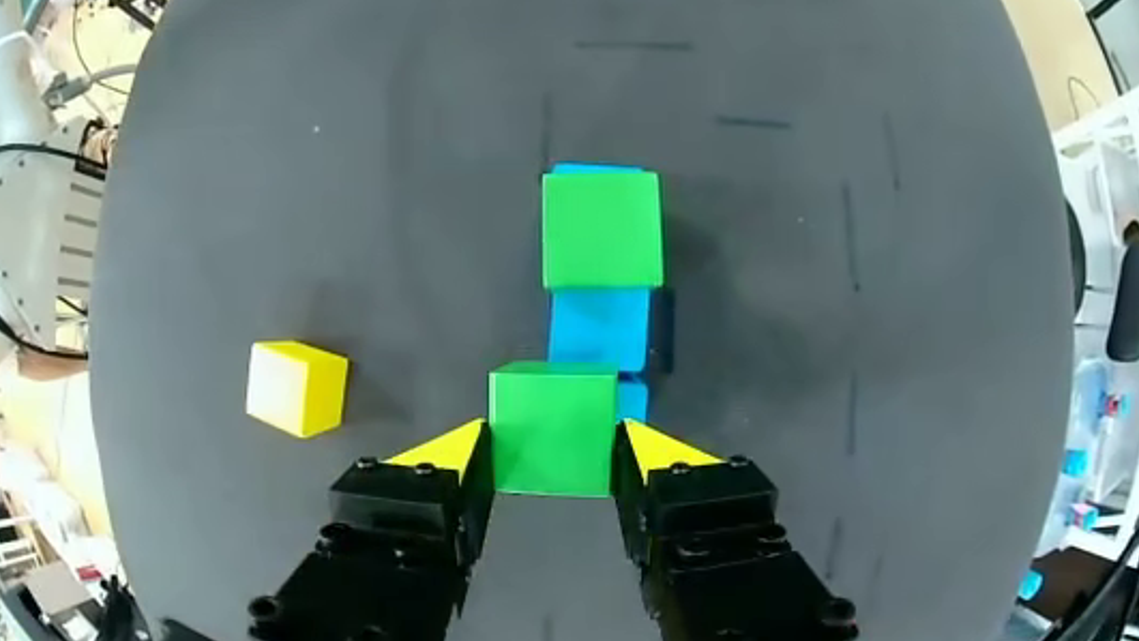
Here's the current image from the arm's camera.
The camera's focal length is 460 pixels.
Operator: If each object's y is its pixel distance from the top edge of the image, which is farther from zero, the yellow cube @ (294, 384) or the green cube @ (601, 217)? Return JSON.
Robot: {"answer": "the yellow cube"}
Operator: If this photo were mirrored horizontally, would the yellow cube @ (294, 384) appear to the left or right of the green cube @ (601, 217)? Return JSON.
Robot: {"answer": "right"}
